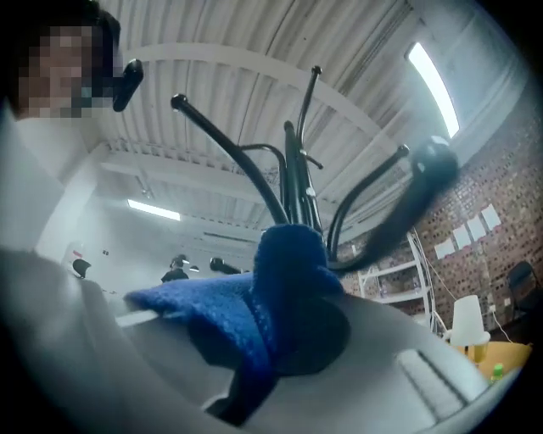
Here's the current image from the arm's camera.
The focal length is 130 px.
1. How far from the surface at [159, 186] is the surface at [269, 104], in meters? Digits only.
2.834
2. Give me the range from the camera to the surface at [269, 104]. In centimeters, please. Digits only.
118.8
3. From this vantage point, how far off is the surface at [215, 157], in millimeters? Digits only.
1792
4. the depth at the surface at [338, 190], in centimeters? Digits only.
235.4
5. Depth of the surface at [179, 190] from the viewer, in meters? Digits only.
2.402
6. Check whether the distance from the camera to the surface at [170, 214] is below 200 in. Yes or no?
yes
